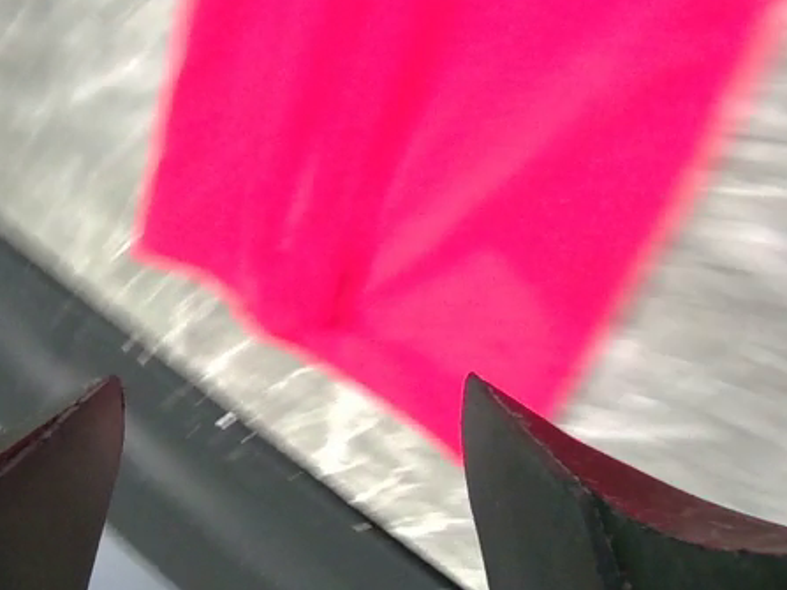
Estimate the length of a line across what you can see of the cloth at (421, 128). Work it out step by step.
Real size ~ 19.2 cm
Opposite edges: (173, 81), (699, 182)
Apparent size = sqrt((699 - 173)**2 + (182 - 81)**2) = 536 px
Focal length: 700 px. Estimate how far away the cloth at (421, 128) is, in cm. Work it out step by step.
Distance = focal length * real size / apparent size = 700 * 19.2 / 536 = 25.1 cm
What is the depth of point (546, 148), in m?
0.223
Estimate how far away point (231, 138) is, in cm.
27.5
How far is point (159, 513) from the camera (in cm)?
36.1
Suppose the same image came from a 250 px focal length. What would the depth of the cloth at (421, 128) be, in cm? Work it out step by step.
Distance = focal length * real size / apparent size = 250 * 19.2 / 536 = 9.0 cm
